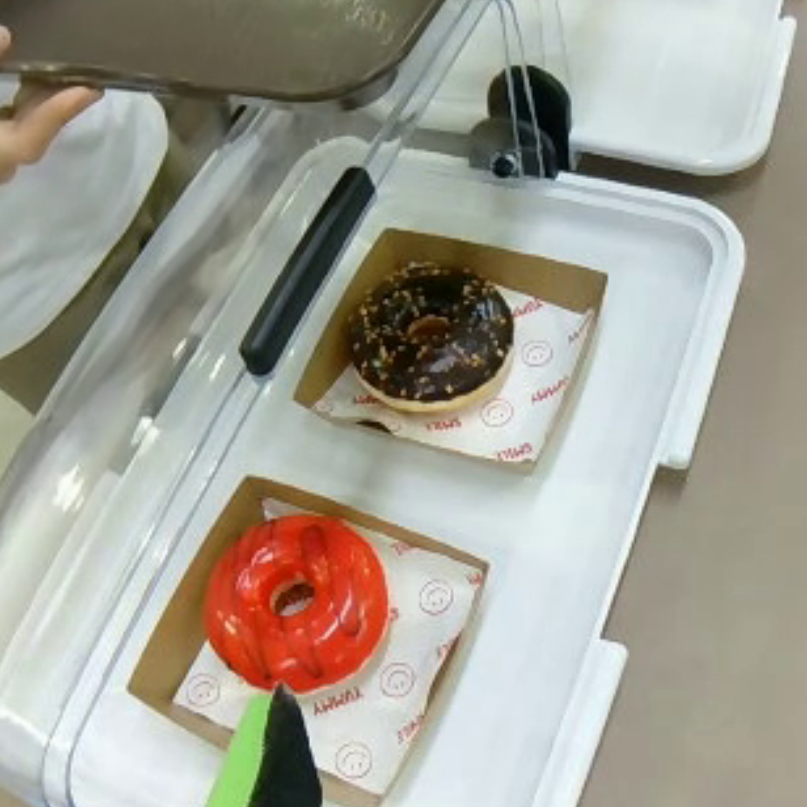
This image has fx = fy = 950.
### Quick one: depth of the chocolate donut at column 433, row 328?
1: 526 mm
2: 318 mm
1

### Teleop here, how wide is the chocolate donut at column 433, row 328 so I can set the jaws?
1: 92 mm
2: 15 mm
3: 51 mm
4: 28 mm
1

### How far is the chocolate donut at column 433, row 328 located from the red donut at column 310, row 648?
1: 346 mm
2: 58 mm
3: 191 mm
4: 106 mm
3

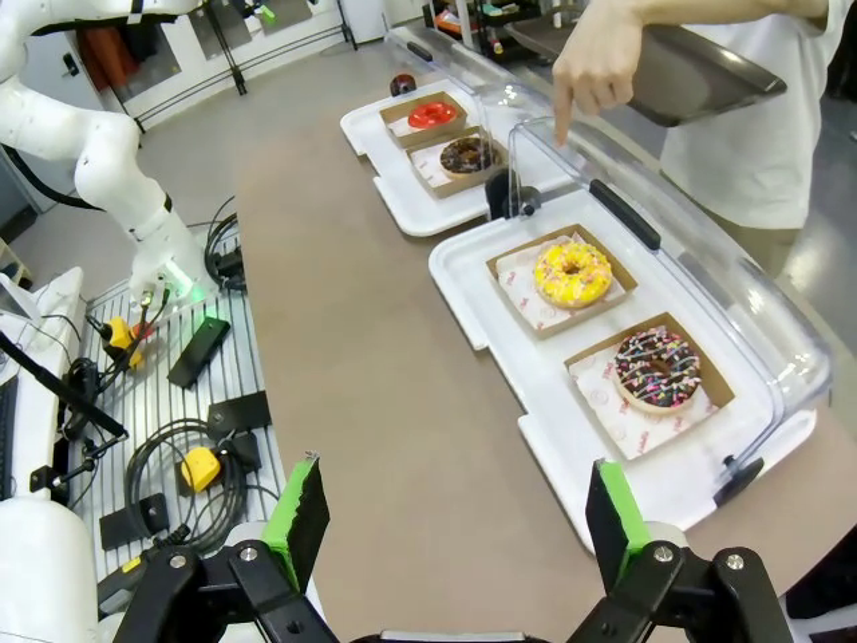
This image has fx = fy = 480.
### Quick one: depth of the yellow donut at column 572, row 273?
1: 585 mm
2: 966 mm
1

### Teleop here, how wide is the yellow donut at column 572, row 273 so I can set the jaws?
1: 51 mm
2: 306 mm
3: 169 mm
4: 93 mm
4

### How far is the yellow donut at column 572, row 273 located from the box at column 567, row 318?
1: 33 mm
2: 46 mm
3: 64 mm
3

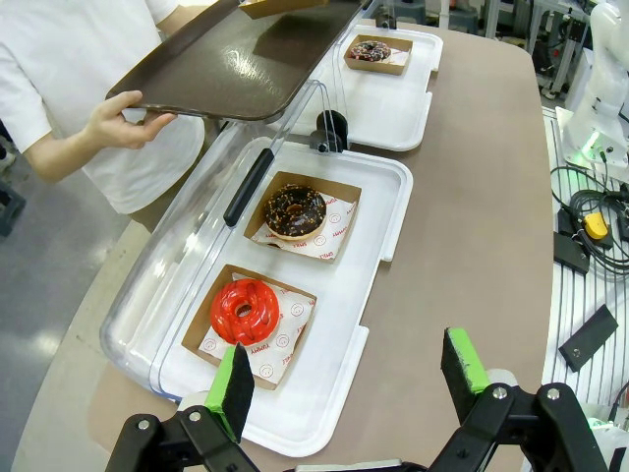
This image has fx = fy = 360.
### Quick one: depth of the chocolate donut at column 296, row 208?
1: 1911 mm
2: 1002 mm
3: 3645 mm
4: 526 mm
4

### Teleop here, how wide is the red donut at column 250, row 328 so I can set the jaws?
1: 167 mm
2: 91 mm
2

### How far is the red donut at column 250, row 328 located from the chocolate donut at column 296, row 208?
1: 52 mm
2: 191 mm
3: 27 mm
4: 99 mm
2

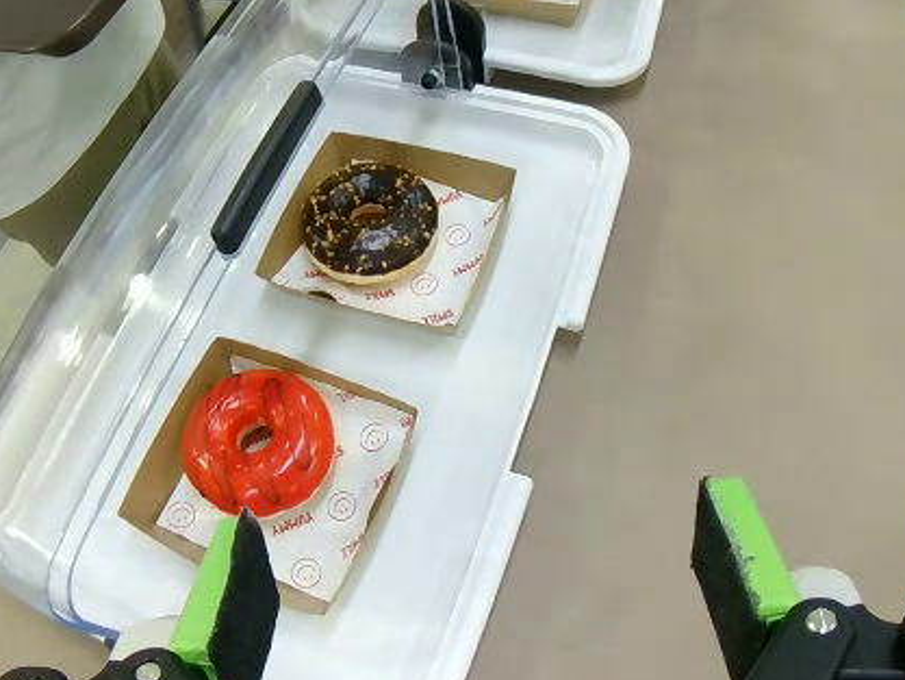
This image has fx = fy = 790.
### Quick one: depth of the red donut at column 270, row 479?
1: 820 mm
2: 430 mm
2

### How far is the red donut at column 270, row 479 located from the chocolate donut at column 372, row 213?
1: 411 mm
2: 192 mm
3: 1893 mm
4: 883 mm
2

